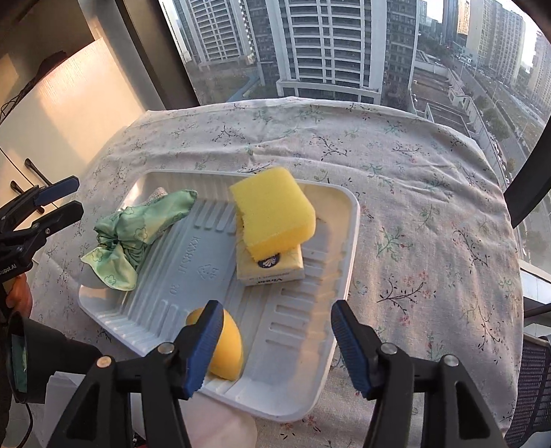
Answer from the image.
Measured from the camera, the point at (387, 131) sits behind the point at (364, 415) by one hundred sixty-seven millimetres.
As far as I can tell, the point at (409, 311) is one hundred fifty-eight millimetres from the camera.
The photo places the point at (434, 357) at a depth of one hundred thirty-one millimetres.
Relative to the camera, the point at (220, 263) sits at a depth of two hundred ten millimetres.
The distance from the camera to the point at (207, 257) comes out to two hundred sixteen millimetres.
The z-distance from the camera to the point at (225, 192) is two hundred forty-four millimetres.
